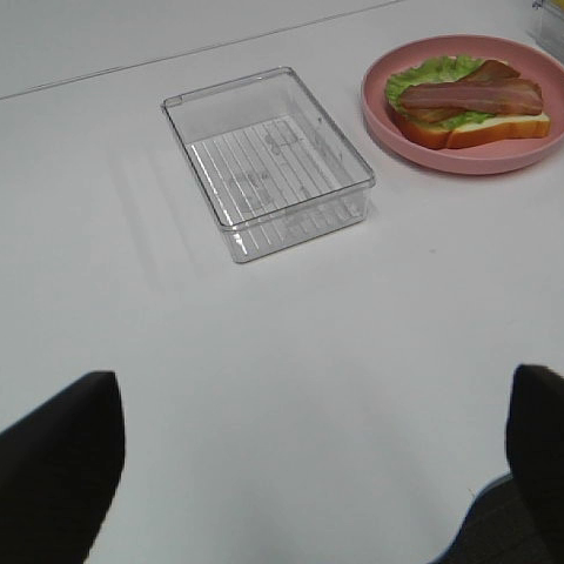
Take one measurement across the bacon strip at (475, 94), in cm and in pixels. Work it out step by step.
Physical span: about 12.9 cm
Opposite edges: (403, 92), (541, 96)
Apparent span = sqrt((541 - 403)^2 + (96 - 92)^2) = 138 px
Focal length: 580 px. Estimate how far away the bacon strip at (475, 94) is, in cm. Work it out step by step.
Distance from the camera = focal length * physical span / apparent span = 580 * 12.9 / 138 = 54.2 cm
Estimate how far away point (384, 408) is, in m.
0.388
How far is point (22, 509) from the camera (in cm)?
8.2
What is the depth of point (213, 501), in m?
0.352
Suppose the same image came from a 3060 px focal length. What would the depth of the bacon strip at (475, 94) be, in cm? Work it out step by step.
Distance from the camera = focal length * physical span / apparent span = 3060 * 12.9 / 138 = 286.0 cm
